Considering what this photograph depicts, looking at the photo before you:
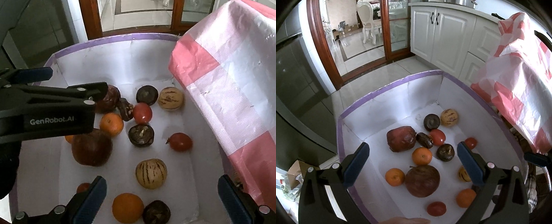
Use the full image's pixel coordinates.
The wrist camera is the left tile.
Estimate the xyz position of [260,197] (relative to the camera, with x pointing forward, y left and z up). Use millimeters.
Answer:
(64, -76, -52)

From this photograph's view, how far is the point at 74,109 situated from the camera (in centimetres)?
9.9

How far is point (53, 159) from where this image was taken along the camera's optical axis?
252mm

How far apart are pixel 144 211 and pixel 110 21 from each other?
1.829 m

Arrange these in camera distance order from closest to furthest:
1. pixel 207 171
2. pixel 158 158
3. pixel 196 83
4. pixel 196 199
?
1. pixel 196 83
2. pixel 207 171
3. pixel 196 199
4. pixel 158 158

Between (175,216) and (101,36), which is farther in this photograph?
(101,36)

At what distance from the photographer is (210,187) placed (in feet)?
0.553

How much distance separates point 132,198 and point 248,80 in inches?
8.10

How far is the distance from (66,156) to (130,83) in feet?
0.664

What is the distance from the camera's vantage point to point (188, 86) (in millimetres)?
112

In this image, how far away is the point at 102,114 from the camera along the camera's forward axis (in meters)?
0.305

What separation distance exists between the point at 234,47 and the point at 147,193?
225mm

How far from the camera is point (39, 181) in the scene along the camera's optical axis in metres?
0.204

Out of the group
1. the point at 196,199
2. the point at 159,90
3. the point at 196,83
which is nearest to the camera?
the point at 196,83

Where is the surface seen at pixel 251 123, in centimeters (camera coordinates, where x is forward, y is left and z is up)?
(7.6, -6.7, -0.5)

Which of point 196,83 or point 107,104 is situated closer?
point 196,83

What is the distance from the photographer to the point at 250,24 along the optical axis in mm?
74

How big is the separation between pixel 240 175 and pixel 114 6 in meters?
2.442

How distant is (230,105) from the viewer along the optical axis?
8.8cm

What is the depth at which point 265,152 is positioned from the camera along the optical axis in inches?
2.60

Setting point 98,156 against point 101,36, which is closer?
point 98,156

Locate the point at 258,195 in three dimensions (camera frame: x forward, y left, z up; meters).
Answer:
(0.066, -0.075, -0.051)

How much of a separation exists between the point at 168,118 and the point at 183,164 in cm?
8.9
